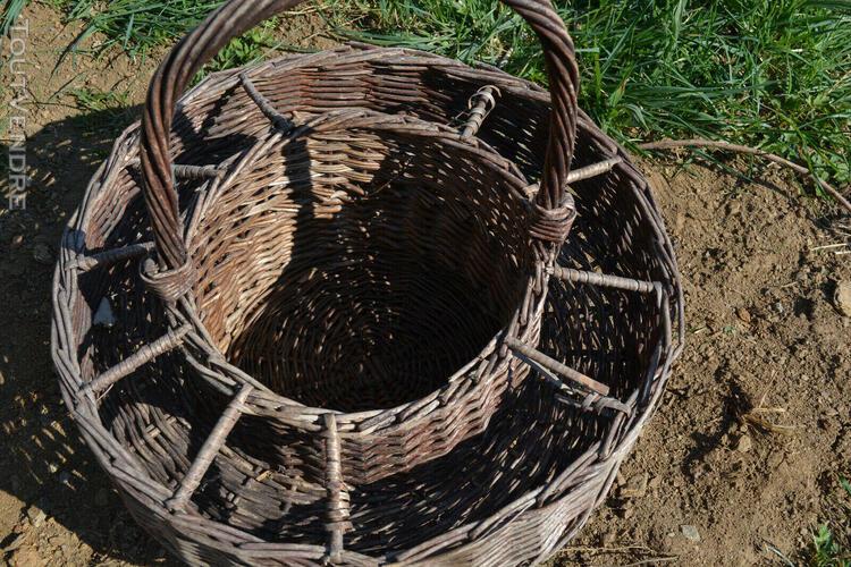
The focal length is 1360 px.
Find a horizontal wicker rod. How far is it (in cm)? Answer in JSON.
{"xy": [209, 450], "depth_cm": 85.8}
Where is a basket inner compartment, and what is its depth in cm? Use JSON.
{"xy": [360, 263], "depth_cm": 112.9}
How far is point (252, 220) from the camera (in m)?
1.033
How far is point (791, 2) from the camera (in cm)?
122.3
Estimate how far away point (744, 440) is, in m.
1.086
